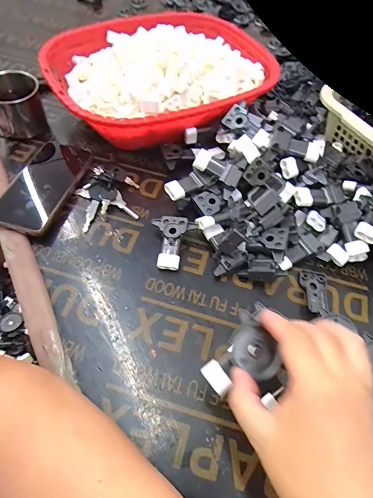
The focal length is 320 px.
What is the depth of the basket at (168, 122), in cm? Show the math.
Edges: (57, 99), (267, 52)
Actual size ≈ 35.3 cm
Size in the image = √((267 − 57)² + (99 − 52)²) = 215 px
Distance = focal length × actual size ÷ size in the image = 320 × 35.3 ÷ 215 = 52.5 cm
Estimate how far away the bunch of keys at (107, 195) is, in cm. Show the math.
Edges: (120, 168), (84, 233)
Actual size ≈ 10.2 cm
Size in the image = √((120 − 84)² + (233 − 168)²) = 74 px
Distance = focal length × actual size ÷ size in the image = 320 × 10.2 ÷ 74 = 44.1 cm
